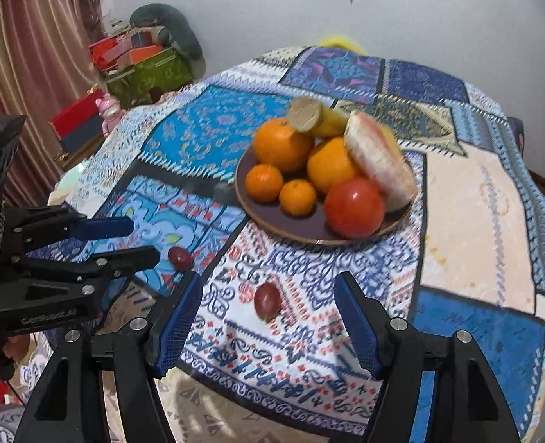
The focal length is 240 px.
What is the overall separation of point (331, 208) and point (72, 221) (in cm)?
20.7

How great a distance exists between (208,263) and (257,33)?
1434 mm

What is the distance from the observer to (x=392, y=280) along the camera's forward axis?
181mm

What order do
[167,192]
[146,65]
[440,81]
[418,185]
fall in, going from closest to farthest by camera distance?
[418,185] → [167,192] → [440,81] → [146,65]

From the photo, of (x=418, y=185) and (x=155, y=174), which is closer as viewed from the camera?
(x=418, y=185)

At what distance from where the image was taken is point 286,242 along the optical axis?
217mm

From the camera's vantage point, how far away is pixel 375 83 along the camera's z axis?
439mm

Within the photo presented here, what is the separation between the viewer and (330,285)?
18.3 cm

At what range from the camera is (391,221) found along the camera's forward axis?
194 mm

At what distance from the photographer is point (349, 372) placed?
140 millimetres

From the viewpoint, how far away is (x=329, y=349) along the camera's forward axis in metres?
0.151

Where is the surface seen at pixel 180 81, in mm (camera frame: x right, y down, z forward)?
(-614, -940, 1353)

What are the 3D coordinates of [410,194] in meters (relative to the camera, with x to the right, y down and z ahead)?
(0.110, -0.021, 0.170)

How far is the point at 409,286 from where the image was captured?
17.6 cm

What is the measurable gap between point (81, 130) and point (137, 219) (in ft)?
2.950

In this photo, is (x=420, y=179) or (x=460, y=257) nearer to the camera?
(x=460, y=257)

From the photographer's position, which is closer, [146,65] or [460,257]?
[460,257]

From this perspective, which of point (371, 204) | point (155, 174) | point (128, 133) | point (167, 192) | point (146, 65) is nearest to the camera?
point (371, 204)

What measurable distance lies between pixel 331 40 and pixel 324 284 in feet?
4.378

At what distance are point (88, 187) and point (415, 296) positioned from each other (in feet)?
1.518

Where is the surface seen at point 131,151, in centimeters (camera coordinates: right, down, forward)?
(-22.4, -11.2, 32.9)

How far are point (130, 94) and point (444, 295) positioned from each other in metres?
1.684

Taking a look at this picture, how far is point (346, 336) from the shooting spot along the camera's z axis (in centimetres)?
15.5
